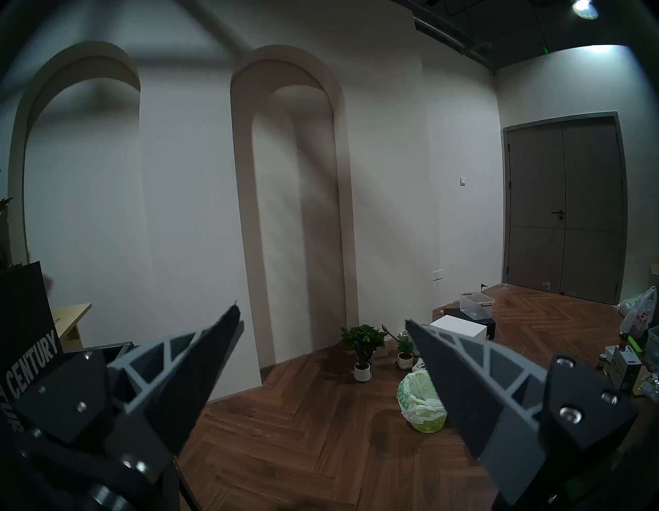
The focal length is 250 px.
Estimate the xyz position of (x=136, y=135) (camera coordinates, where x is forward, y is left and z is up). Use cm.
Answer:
(127.1, 109.8, 69.9)

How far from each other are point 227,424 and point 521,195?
3.951 meters

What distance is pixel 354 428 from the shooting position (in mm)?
1179

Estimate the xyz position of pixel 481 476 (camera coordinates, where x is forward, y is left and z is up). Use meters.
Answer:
(0.793, -0.623, -0.884)

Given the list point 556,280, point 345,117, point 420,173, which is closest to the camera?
point 345,117

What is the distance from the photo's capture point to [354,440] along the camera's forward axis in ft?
3.626

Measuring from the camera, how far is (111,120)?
1190mm

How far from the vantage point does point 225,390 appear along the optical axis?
1472 mm

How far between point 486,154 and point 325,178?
7.753 feet

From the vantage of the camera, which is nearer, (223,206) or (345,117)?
(223,206)

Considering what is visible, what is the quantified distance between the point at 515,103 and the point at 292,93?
123.69 inches

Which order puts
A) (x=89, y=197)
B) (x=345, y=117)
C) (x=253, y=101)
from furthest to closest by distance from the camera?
1. (x=345, y=117)
2. (x=253, y=101)
3. (x=89, y=197)

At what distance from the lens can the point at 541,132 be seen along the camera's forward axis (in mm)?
2615

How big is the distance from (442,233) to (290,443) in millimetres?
2332

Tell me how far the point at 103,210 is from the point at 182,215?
0.493 meters

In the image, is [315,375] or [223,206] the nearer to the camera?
[223,206]

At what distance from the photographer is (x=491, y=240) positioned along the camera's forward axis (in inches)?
121.75

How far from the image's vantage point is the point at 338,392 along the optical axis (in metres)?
1.466

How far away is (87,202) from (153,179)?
45.3 centimetres

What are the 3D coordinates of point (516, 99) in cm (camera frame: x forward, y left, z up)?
(281.5, -254.4, 209.7)

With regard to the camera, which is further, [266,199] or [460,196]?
[460,196]

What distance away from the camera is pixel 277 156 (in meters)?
1.695

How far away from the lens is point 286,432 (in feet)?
3.861
